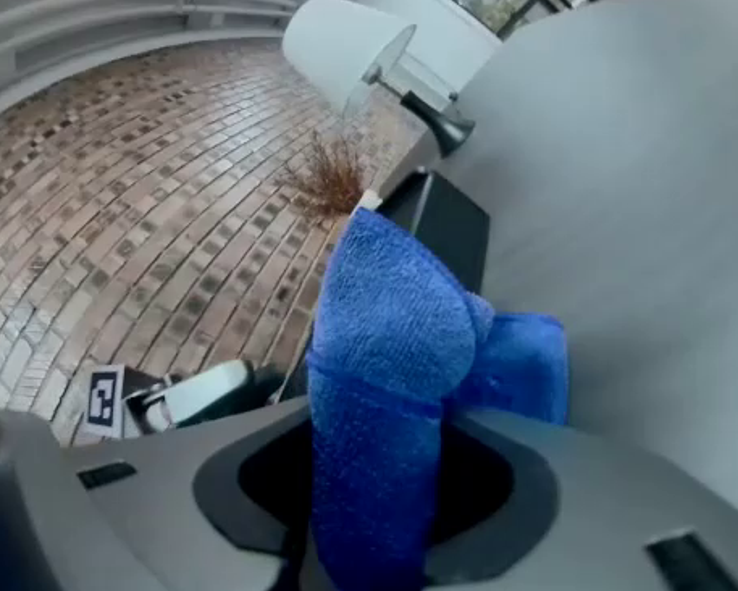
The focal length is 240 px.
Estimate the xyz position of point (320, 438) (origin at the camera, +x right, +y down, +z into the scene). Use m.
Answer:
(-0.017, 0.052, 0.082)

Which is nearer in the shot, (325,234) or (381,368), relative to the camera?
(381,368)

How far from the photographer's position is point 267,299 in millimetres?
636

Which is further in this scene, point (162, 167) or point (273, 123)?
point (273, 123)

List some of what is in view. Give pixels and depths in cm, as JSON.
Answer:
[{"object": "tray", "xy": [448, 233], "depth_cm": 17.8}, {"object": "cloth", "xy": [394, 352], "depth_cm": 8.0}]

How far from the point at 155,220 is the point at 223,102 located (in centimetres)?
77.9

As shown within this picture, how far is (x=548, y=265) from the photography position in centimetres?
13.4

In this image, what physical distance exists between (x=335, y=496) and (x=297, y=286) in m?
0.660

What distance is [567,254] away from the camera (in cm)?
12.4

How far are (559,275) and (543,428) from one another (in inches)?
3.94

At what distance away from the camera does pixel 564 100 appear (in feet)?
0.558

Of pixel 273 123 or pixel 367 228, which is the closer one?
pixel 367 228

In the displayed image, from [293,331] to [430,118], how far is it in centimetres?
59.3

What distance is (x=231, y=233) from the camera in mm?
653

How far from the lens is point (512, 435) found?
0.066 meters

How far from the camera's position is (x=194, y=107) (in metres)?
0.752

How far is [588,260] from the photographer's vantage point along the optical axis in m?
0.109

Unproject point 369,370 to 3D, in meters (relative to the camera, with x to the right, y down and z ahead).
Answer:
(0.000, 0.025, 0.080)
